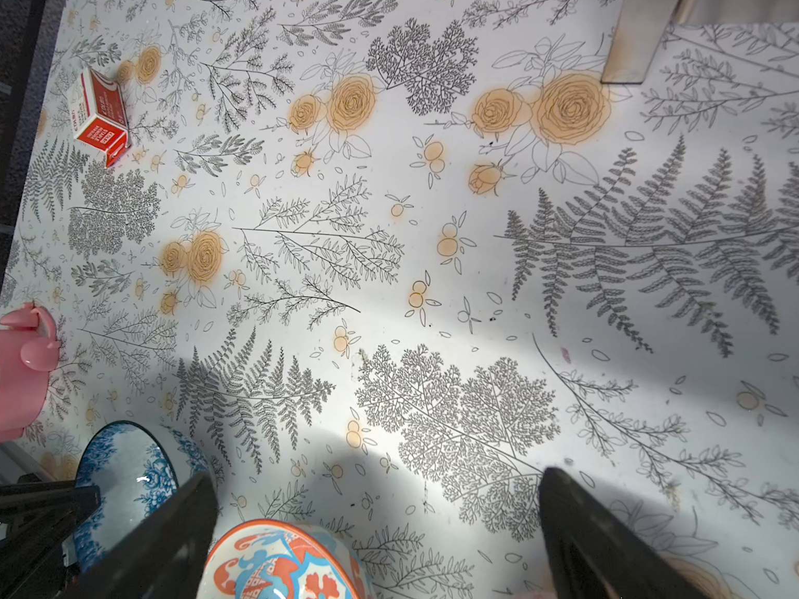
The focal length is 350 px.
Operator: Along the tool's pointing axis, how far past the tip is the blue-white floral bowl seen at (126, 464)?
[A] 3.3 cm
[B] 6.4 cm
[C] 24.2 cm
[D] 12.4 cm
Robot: D
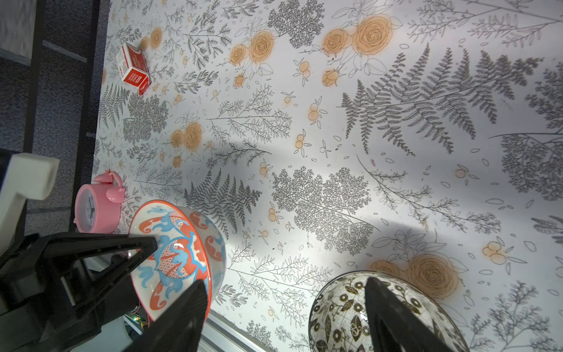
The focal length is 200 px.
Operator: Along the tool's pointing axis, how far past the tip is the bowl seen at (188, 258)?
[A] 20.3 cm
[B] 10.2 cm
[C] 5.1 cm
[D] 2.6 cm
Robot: B
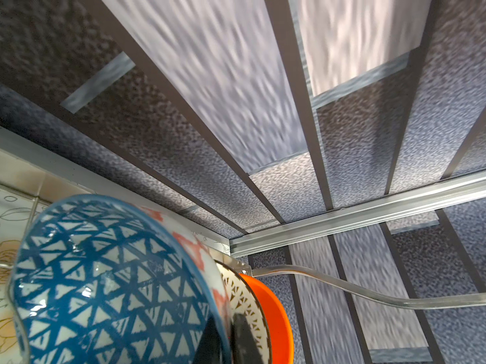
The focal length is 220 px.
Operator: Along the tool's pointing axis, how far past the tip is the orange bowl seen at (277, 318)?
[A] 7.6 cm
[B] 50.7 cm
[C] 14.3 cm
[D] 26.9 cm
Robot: A
